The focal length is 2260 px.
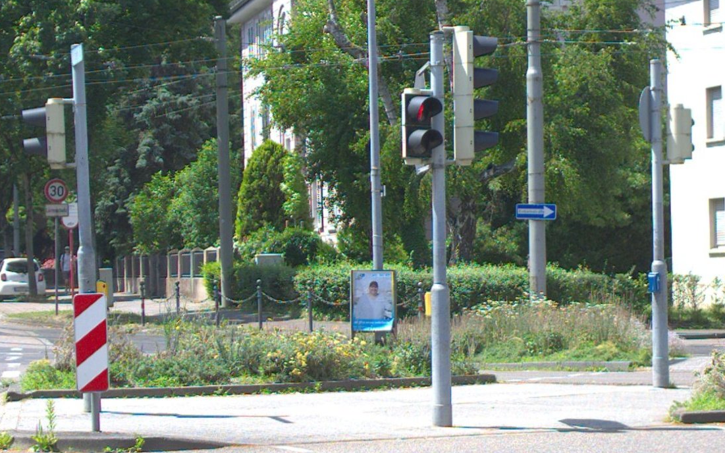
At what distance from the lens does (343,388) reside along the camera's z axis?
23812 millimetres

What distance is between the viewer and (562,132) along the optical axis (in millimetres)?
45419

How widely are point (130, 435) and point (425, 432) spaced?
2578mm

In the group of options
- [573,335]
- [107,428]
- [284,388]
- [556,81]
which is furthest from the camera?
[556,81]

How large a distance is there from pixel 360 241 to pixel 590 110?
13.9 metres

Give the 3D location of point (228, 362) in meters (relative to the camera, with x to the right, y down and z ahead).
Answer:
(-1.41, 1.42, 23.68)

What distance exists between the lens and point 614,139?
157 feet

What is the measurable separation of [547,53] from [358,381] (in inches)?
991

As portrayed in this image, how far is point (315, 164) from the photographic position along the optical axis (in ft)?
216

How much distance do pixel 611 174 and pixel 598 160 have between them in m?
0.44

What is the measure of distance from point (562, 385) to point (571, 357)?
5.49 metres

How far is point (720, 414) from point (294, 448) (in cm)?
428

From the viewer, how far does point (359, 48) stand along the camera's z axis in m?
55.6

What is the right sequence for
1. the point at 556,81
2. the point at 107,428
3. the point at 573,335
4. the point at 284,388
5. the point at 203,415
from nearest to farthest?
1. the point at 107,428
2. the point at 203,415
3. the point at 284,388
4. the point at 573,335
5. the point at 556,81

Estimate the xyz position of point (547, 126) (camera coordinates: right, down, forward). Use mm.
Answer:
(4086, -2202, 49881)

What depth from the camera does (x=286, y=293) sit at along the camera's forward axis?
54.8 metres

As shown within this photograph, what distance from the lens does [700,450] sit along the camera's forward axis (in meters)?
17.0

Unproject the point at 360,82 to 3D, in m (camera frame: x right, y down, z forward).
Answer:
(-0.05, -3.46, 54.64)

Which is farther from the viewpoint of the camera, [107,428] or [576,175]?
[576,175]

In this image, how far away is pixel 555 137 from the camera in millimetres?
45347

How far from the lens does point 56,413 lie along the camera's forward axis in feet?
67.6

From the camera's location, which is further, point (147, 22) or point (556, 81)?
point (147, 22)

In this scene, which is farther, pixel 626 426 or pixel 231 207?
pixel 231 207
